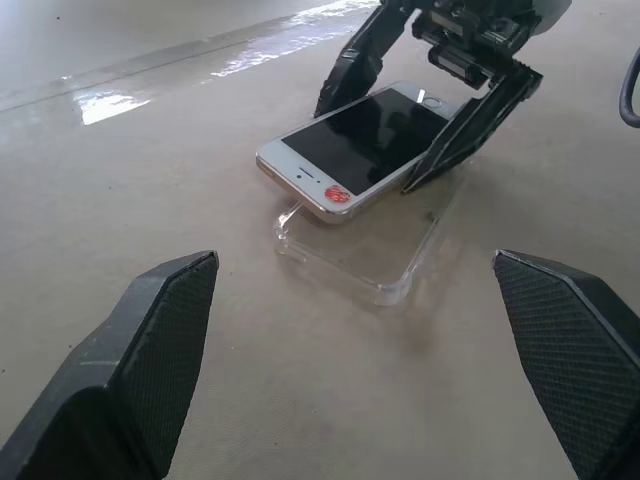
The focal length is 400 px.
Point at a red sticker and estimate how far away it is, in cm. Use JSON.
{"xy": [334, 192], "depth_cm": 16.9}
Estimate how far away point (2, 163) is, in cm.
18.3
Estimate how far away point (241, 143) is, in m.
0.212
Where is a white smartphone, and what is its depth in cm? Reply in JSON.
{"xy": [336, 162], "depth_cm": 18.1}
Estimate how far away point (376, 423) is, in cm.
11.7
